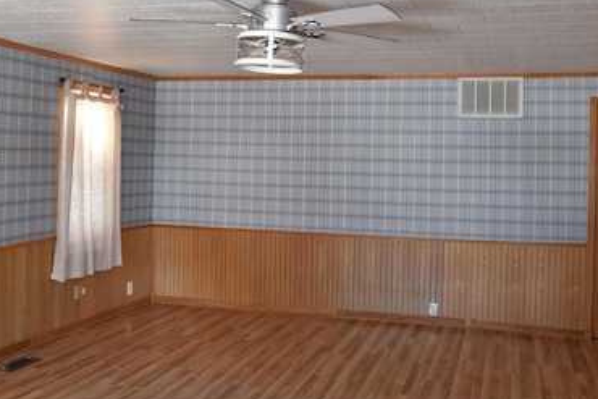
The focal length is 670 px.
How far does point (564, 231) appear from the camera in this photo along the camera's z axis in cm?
638

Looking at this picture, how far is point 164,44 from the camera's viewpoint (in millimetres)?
5086

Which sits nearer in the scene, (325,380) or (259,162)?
(325,380)

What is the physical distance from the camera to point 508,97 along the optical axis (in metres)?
6.43

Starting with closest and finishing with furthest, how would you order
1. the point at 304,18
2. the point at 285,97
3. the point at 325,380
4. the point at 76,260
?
the point at 304,18 → the point at 325,380 → the point at 76,260 → the point at 285,97

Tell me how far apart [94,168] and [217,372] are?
2304 millimetres

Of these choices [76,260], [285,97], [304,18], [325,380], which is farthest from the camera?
[285,97]

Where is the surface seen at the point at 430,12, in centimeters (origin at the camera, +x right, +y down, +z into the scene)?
(75, -107, 376)

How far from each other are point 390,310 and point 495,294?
3.39 ft

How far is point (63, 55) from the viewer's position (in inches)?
229

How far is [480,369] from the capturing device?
210 inches

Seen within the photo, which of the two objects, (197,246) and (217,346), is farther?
(197,246)

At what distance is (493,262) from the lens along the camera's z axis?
21.4 feet

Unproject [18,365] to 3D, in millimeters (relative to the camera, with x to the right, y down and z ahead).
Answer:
(-2099, 1237, 5161)

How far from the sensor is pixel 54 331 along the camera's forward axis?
595cm

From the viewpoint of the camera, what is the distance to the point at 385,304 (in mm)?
6836

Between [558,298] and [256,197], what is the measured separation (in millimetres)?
3150

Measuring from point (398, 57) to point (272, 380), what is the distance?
2.74 meters

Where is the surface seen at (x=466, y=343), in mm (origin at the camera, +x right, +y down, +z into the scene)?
(1485, 1267, 6082)

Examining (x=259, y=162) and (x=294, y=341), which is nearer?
(x=294, y=341)

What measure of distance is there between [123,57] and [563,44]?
363cm

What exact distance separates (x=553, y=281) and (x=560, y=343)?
0.56 meters

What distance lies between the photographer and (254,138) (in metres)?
7.20
